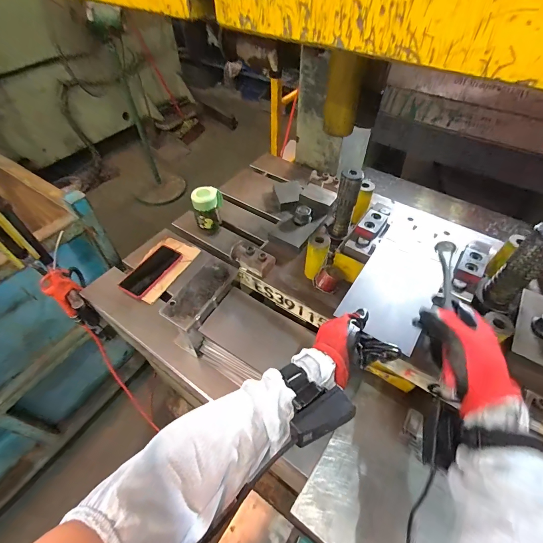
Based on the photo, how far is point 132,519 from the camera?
0.226m

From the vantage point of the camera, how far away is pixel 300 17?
0.158m

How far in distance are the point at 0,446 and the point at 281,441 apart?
1395mm

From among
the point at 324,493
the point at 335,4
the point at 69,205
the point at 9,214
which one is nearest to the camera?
the point at 335,4

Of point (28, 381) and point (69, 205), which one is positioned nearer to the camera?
point (69, 205)

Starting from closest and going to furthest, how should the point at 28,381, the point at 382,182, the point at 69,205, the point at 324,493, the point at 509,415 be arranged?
the point at 509,415
the point at 324,493
the point at 69,205
the point at 28,381
the point at 382,182

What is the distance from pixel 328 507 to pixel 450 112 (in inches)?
23.08

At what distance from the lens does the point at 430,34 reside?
5.22 inches

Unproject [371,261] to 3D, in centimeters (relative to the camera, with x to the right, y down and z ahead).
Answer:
(17.4, -1.8, 53.2)

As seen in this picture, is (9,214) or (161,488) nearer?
(161,488)

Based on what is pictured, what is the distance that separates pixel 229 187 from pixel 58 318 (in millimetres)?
711

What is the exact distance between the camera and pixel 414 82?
0.341m

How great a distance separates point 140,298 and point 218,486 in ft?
1.775

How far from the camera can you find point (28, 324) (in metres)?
0.944

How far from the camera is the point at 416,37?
136mm

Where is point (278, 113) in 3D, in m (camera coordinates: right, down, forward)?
(0.029, -0.620, 1.210)

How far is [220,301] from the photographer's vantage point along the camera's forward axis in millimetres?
633

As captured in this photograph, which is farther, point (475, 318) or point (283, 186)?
point (283, 186)

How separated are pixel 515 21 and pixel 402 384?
0.582 meters

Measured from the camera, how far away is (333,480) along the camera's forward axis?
1.697 feet

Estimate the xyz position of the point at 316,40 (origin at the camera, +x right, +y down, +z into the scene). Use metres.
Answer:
(0.024, -0.121, 0.161)

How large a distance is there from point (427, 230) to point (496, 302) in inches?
6.69

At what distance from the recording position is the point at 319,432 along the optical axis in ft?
1.034
